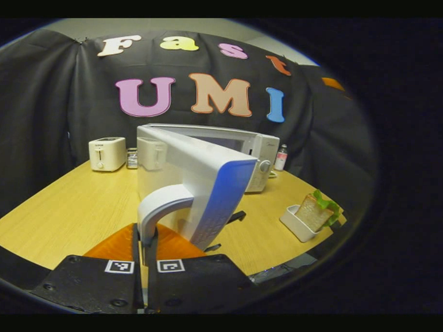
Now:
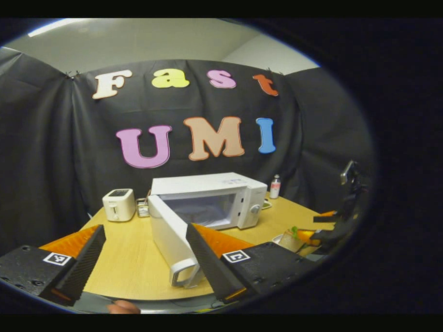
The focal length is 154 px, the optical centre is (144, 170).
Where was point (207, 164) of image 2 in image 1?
[210, 119]
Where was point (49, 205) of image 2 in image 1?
[34, 152]
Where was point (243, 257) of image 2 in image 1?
on the gripper
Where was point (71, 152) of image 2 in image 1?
[66, 101]
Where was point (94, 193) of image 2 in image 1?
[83, 144]
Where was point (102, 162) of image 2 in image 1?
[97, 110]
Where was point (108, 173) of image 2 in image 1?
[101, 123]
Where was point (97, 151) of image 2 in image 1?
[94, 100]
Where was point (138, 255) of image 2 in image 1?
[117, 205]
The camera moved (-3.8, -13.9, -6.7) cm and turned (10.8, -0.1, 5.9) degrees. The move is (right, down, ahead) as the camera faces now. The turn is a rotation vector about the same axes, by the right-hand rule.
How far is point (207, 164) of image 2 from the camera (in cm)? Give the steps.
Same point in image 1: (210, 119)
Lens distortion: too large to triangulate
Estimated depth ~ 81.5 cm
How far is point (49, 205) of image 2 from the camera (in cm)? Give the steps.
Same point in image 1: (34, 152)
Lens distortion: too large to triangulate
Estimated depth ~ 68.4 cm
